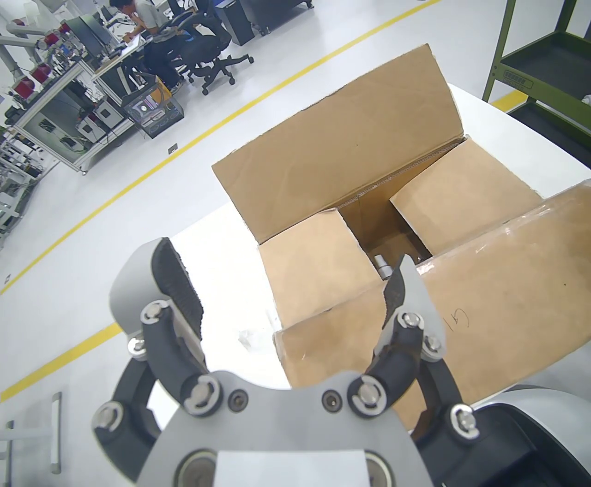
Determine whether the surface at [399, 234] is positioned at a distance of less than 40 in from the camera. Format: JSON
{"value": true}

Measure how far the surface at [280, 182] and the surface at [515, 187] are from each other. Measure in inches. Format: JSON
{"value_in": 10.8}

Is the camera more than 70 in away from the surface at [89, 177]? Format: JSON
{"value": true}

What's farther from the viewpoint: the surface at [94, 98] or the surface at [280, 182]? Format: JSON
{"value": "surface at [94, 98]"}

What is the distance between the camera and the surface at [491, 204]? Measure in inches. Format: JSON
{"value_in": 9.4}

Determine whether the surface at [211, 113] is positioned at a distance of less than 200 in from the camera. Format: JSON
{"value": true}

